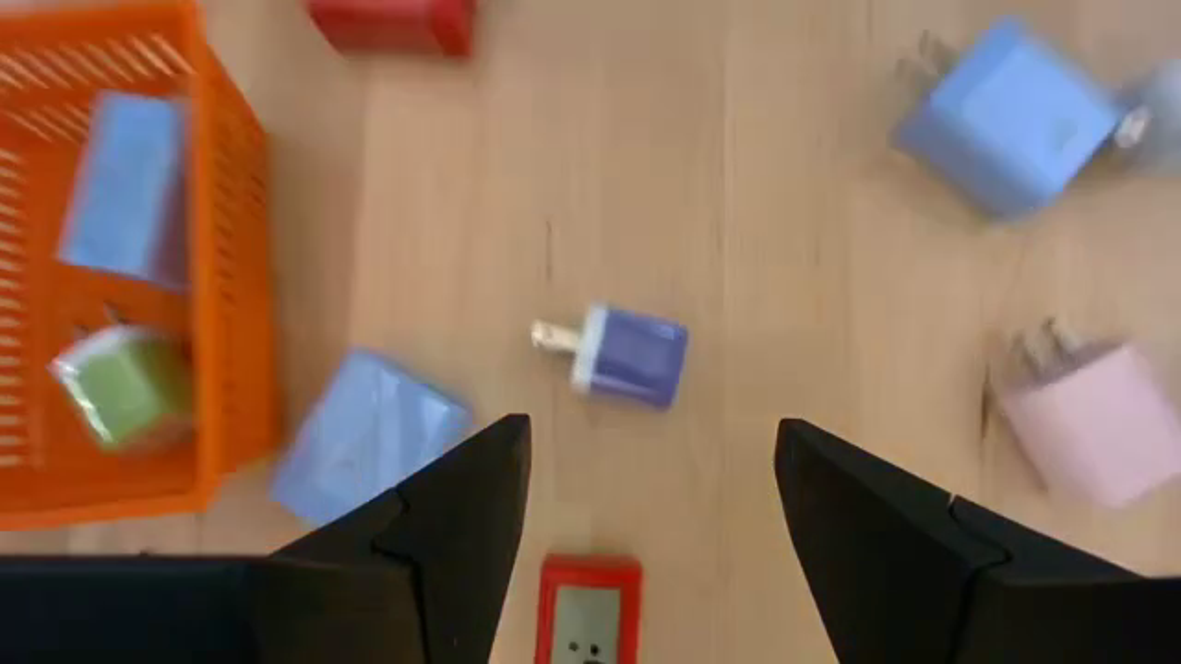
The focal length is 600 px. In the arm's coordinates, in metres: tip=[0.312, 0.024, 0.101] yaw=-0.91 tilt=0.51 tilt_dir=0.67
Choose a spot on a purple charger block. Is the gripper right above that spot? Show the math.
Purple charger block: at (628, 356)
Where the gripper would land: (626, 440)
Offset right in the image ≈ 0.000 m
Offset up in the image ≈ 0.026 m
Image right, in the arm's axes = (cos(yaw), sin(yaw)) = (cos(-0.91), sin(-0.91)) = (0.614, -0.790)
Image up, in the arm's axes = (-sin(yaw), cos(yaw)) = (0.790, 0.614)
Move = offset right × image right + offset up × image up = 0.000 × (0.614, -0.790) + 0.026 × (0.790, 0.614) = (0.021, 0.016) m
Goal = tip + move = (0.312, 0.024) + (0.021, 0.016) = (0.333, 0.040) m
Distance to move = √(0.021² + 0.016²) = 0.026 m
Lined up (within 0.02 m)? 0.026 ≥ 0.02, so no
